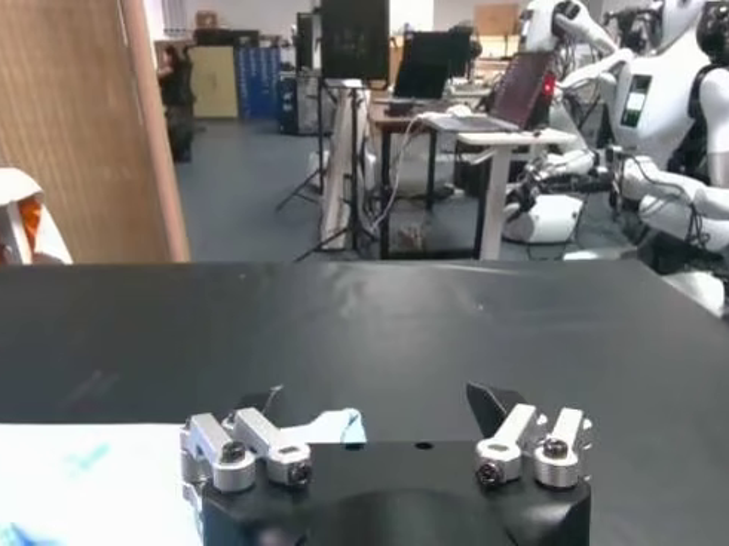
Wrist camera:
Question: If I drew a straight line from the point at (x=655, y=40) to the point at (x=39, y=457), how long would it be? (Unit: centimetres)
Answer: It's about 193.8 centimetres.

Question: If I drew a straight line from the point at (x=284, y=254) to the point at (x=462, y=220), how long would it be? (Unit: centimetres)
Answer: It's about 128.4 centimetres.

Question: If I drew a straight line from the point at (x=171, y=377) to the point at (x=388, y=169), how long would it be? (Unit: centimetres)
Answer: It's about 194.1 centimetres.

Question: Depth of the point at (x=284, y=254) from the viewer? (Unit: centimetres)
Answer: The point at (x=284, y=254) sits about 284.1 centimetres away.

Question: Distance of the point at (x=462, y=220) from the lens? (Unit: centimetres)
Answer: Close to 337.5 centimetres.

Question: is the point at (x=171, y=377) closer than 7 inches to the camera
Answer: No

